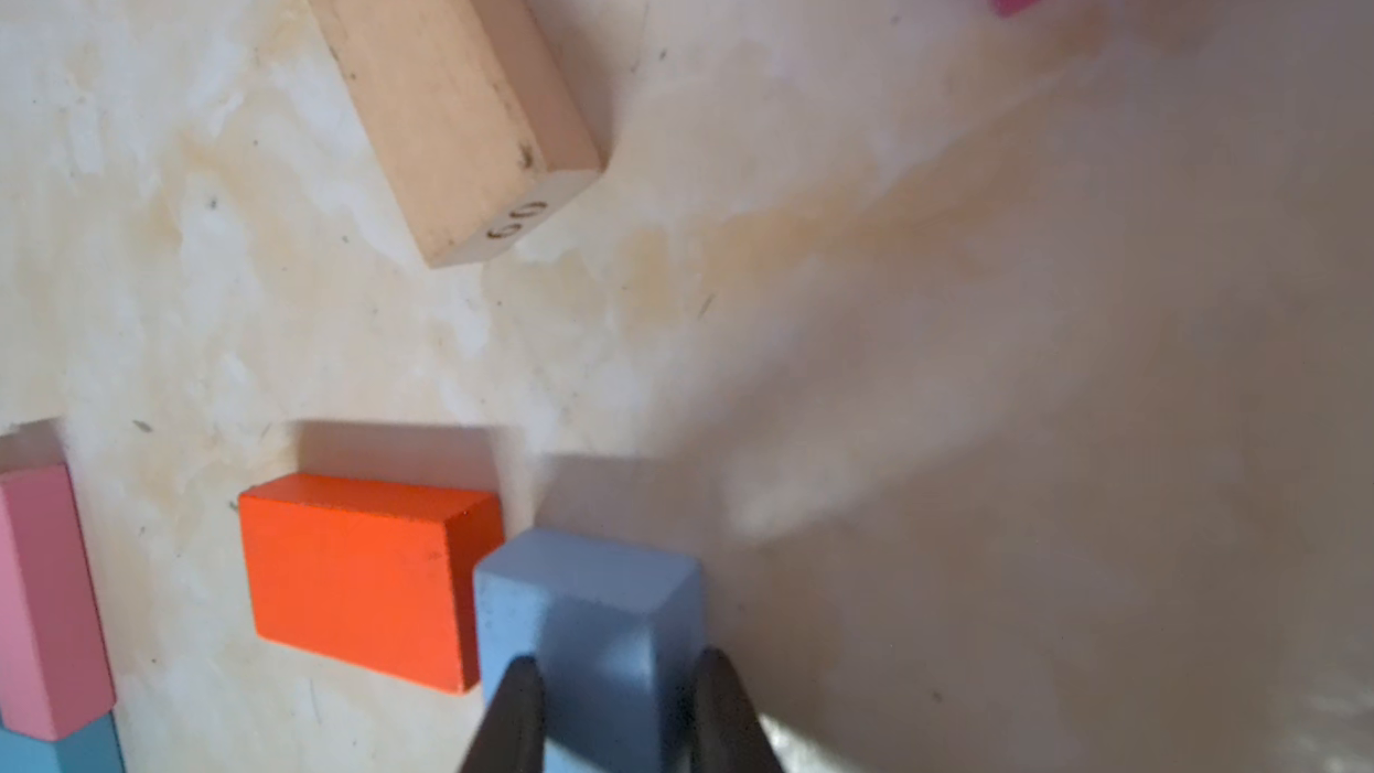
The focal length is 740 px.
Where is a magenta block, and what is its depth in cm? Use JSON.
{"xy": [18, 515], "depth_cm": 17.9}
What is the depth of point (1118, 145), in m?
0.072
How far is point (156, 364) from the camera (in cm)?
16.4
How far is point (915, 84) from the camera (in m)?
0.081
